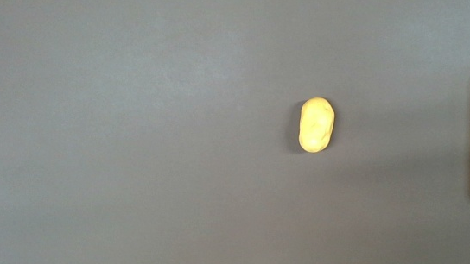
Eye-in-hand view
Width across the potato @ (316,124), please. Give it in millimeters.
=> about 58 mm
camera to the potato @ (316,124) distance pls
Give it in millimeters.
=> about 550 mm
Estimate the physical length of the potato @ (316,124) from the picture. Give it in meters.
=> about 0.09 m
